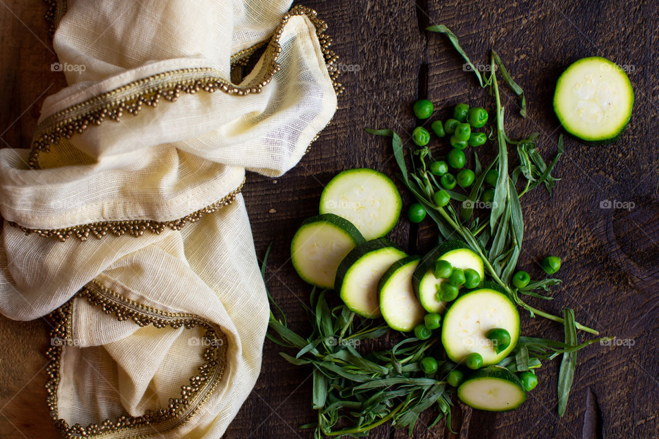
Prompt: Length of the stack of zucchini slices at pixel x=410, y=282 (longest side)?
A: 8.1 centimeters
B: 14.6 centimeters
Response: B: 14.6 centimeters

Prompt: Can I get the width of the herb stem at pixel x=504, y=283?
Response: 0.3 centimeters.

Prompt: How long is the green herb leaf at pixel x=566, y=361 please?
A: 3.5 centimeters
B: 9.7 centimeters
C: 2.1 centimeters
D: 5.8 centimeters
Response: D: 5.8 centimeters

